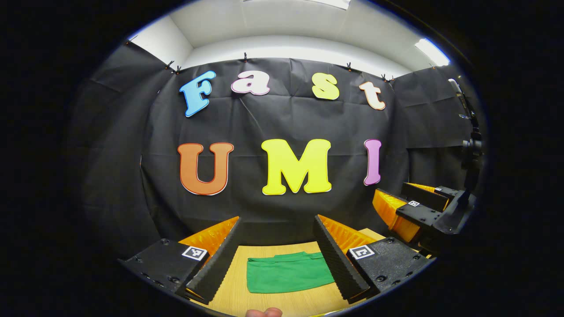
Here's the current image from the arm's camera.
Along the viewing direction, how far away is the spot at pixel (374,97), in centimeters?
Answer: 71.9cm.
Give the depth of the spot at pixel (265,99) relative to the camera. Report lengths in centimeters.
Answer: 69.1cm.
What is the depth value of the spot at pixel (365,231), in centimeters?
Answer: 65.3cm.
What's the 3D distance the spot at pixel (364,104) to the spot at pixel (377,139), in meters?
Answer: 0.263m.
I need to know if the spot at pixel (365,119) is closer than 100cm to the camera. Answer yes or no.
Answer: Yes.
